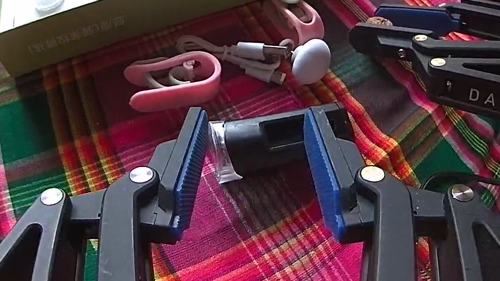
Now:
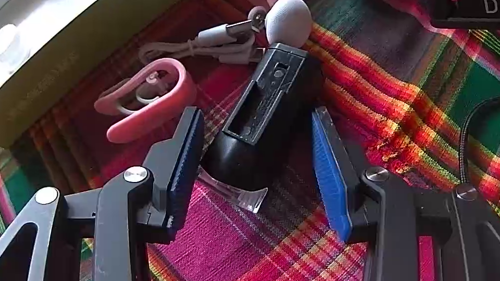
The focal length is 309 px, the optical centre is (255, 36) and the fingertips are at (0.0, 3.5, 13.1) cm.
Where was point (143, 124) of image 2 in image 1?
[169, 100]
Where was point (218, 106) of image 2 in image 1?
[234, 107]
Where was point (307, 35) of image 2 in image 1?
[321, 75]
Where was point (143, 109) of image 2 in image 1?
[173, 87]
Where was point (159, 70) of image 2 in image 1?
[196, 60]
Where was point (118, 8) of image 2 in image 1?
out of view
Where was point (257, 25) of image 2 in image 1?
[287, 54]
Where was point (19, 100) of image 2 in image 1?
[50, 39]
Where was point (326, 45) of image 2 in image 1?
[333, 88]
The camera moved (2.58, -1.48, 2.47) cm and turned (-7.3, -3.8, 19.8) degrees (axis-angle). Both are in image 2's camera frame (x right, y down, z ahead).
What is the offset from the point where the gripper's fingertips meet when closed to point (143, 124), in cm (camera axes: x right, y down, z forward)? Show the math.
Same point in image 1: (169, 100)
Lens distortion: too large to triangulate
Depth ≈ 12.2 cm
Right of the camera ≈ -4.8 cm
Down from the camera ≈ 3.7 cm
From the fingertips = (right, down, depth) - fingertips = (-4.8, 3.7, 12.2) - (0.0, 3.5, 13.1) = (-4.8, 0.2, -0.9) cm
Between the fingers? maybe
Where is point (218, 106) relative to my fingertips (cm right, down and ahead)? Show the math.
Same point in image 1: (234, 107)
Lens distortion: small
Without the rotation = (234, 107) rotated by (7.3, 3.8, -19.8) degrees = (272, 67)
Parallax in x = 272 - 218 = 54 px
Pixels from centre = 272 - 255 = 17 px
Depth = (focal length · move right - pixels from centre · move ahead) / parallax = (309 · 2.58 - 17 · 2.47) / 54 = (797.22 - 41.99) / 54 = 755.23 / 54 = 14.0 cm
Right of the camera = (x - centre x) · depth / focal length = (218 - 255) · 14.0 / 309 = -1.7 cm
Down from the camera = (y - centre y) · depth / focal length = (106 - 36) · 14.0 / 309 = 3.2 cm
From the fingertips = (right, down, depth) - fingertips = (-1.7, 3.2, 14.0) - (0.0, 3.5, 13.1) = (-1.7, -0.3, 0.9) cm
Between the fingers? maybe
